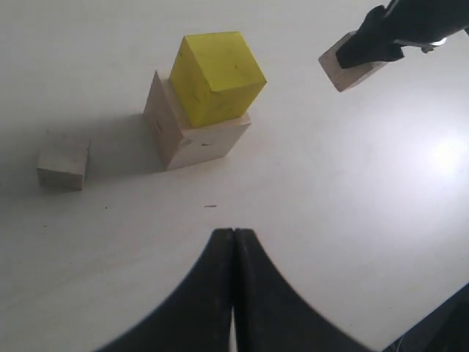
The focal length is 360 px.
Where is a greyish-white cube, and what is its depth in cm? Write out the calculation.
Position in the image: (62, 163)
Edges: (58, 186), (68, 135)
Apparent span = √((68 − 58)² + (186 − 135)²) = 52 px
True span ≈ 5.0 cm
Distance from the camera = focal length × true span / apparent span = 360 × 5.0 / 52 = 34.6 cm
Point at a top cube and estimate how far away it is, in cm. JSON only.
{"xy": [217, 78], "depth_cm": 30.1}
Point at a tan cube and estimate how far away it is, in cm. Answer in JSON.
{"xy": [185, 146], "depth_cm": 36.0}
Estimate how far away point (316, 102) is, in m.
0.545
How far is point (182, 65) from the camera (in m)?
0.326
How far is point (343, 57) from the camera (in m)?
0.323
